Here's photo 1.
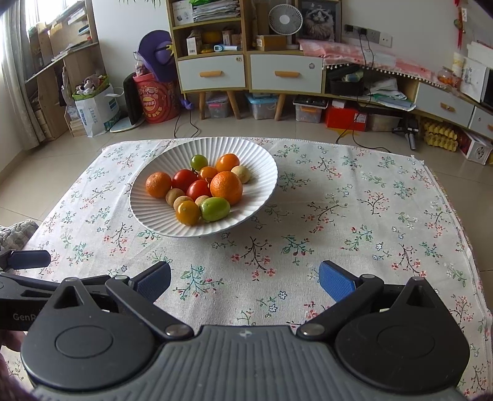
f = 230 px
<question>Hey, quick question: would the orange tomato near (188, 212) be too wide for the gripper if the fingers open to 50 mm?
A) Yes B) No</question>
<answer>B</answer>
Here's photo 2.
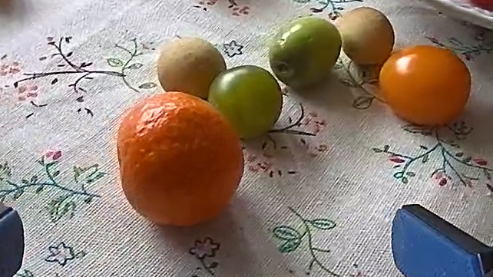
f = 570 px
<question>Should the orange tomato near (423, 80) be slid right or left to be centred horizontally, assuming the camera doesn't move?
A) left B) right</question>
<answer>A</answer>
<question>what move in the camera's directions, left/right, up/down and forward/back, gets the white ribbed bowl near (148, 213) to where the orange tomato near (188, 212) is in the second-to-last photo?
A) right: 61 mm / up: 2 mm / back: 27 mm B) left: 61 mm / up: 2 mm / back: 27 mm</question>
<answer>A</answer>
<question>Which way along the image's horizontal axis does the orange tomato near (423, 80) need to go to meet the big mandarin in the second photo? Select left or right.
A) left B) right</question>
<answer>A</answer>
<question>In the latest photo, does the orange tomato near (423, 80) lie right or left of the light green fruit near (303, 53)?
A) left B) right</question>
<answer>B</answer>
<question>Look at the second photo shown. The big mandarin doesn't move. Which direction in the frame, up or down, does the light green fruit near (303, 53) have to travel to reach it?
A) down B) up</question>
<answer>A</answer>
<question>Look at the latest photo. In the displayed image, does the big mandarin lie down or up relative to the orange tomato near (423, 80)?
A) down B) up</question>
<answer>A</answer>
